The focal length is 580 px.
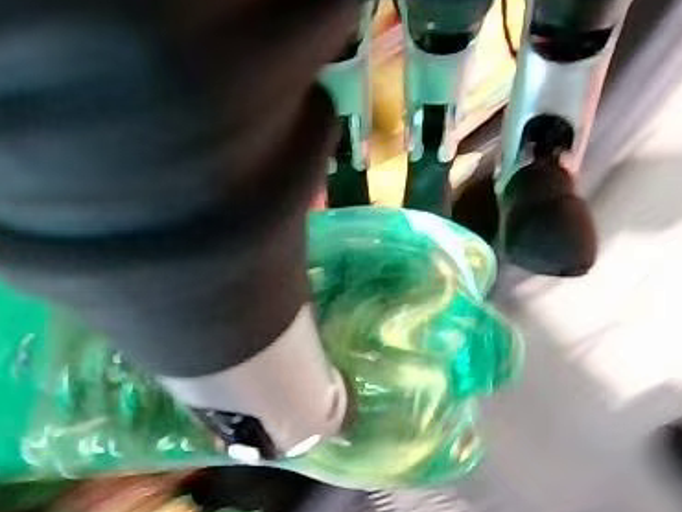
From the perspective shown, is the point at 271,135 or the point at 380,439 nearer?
the point at 271,135

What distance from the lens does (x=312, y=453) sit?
125 millimetres

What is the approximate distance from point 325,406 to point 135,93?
65mm

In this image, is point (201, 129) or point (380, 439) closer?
point (201, 129)

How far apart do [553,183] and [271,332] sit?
8.7cm

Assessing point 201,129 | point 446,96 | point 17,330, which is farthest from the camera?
point 446,96

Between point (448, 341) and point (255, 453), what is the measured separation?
5.3 centimetres

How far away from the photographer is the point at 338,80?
0.512ft

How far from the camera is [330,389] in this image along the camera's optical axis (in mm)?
100

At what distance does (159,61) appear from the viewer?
0.049 meters

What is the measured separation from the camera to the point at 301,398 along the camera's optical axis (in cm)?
9.2

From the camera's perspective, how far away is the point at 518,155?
0.145m

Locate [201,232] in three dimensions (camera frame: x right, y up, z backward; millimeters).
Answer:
(-15, 2, -63)

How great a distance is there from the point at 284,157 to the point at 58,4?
2.6 cm

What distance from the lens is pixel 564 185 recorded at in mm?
138

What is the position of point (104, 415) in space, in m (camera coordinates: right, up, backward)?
(-0.051, -0.034, -0.123)

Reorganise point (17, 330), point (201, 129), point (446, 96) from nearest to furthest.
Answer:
1. point (201, 129)
2. point (17, 330)
3. point (446, 96)

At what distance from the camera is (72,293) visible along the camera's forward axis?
0.065 meters

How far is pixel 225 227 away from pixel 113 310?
0.017 meters

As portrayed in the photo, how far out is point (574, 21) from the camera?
125 mm

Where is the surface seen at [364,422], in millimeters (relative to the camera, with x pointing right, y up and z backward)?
(5, -37, -125)
